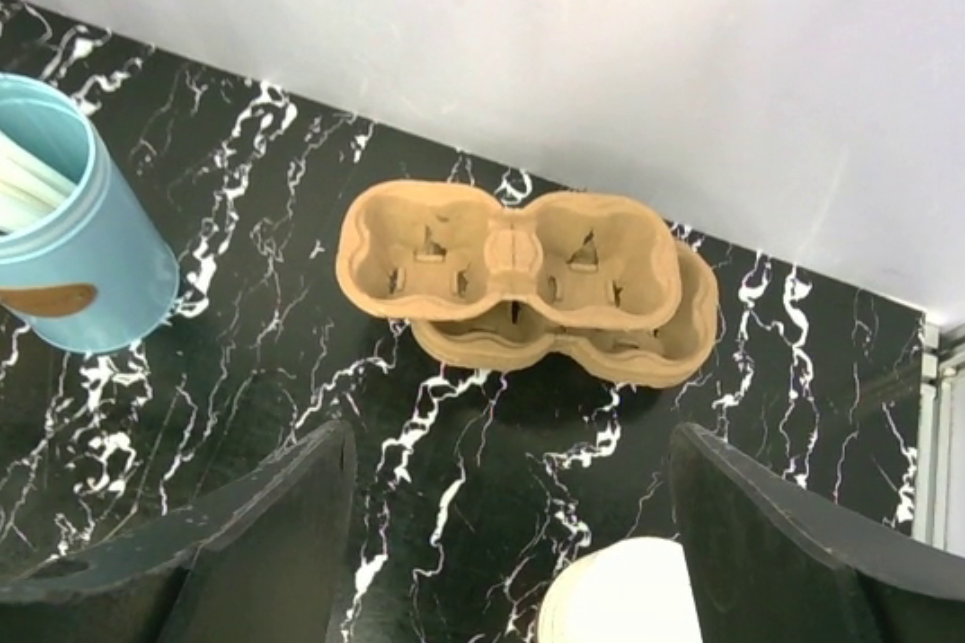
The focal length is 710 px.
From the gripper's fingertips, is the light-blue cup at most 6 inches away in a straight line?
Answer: no
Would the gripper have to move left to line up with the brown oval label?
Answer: yes
